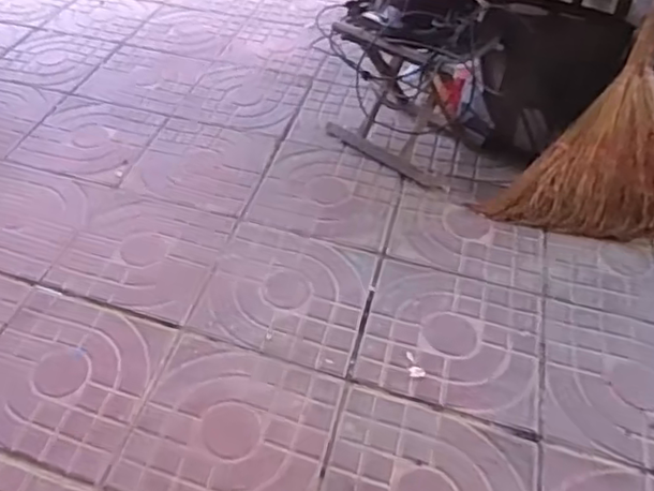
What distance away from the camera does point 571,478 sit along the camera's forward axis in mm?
1091

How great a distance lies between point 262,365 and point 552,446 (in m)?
0.475

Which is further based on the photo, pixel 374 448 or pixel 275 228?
pixel 275 228

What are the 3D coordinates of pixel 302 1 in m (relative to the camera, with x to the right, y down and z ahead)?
(-0.092, -0.836, 2.169)

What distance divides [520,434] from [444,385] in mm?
133

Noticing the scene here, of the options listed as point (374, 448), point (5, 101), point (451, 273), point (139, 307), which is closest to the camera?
point (374, 448)

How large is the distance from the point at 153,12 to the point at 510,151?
47.69 inches

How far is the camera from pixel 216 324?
120.1cm

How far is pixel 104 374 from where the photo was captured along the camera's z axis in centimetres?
108.5

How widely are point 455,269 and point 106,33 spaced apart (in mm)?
1280

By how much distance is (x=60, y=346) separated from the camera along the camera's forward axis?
110.5cm

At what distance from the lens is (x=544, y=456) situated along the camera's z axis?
1113 millimetres

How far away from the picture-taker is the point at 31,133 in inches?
59.40

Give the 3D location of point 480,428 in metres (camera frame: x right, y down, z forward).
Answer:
(0.234, 0.286, 1.125)

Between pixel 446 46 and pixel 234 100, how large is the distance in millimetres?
621

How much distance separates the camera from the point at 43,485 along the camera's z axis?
950 mm

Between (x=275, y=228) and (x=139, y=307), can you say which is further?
(x=275, y=228)

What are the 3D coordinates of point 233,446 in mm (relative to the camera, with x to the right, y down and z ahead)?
(-153, 306, 1034)

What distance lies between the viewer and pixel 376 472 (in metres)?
1.047

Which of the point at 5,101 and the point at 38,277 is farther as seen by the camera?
the point at 5,101

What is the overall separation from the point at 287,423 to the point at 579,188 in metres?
0.814

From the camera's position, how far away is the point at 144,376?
109.4cm

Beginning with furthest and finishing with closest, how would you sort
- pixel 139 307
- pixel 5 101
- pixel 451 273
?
pixel 5 101
pixel 451 273
pixel 139 307
